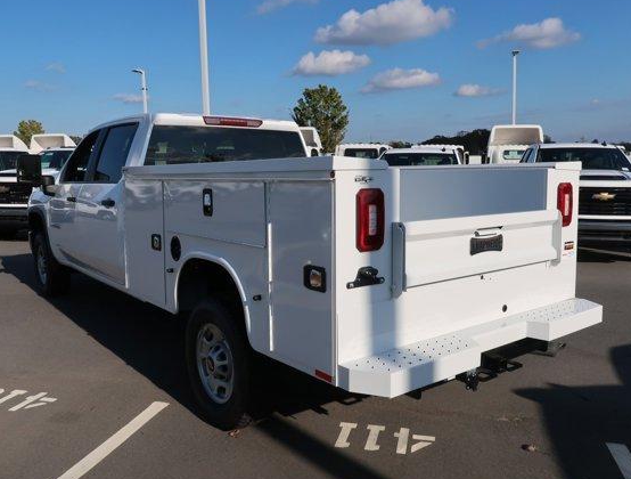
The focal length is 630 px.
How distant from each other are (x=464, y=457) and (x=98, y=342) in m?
3.86

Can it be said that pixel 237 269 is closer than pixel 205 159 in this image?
Yes

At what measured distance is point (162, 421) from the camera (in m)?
4.29

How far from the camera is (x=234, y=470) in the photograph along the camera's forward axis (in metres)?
3.61

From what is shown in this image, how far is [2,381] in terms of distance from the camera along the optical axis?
517cm

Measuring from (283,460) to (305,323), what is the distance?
1.02m

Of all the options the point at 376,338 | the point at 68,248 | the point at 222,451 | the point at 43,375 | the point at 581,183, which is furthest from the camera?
the point at 581,183

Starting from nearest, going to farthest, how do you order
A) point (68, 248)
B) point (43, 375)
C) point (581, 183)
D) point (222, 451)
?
point (222, 451), point (43, 375), point (68, 248), point (581, 183)

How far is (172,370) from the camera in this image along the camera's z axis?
5.33m

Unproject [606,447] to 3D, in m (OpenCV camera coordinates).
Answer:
(1.76, 1.26, 3.82)

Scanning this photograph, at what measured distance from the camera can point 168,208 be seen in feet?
14.6

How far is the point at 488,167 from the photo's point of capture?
4.58 metres

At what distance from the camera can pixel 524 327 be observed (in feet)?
12.5

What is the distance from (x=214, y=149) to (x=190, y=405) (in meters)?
2.27

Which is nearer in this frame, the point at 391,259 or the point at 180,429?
the point at 391,259

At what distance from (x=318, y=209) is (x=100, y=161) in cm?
363

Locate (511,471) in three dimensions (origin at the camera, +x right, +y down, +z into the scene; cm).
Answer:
(111, 131, 356)

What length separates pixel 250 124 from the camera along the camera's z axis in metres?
5.92

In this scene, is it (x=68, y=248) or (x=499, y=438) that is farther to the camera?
(x=68, y=248)

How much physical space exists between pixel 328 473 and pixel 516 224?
1.86m

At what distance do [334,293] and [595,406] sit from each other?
8.33ft

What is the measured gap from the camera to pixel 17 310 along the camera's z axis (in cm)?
753

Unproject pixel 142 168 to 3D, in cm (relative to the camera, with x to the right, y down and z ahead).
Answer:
(-128, -53, 471)
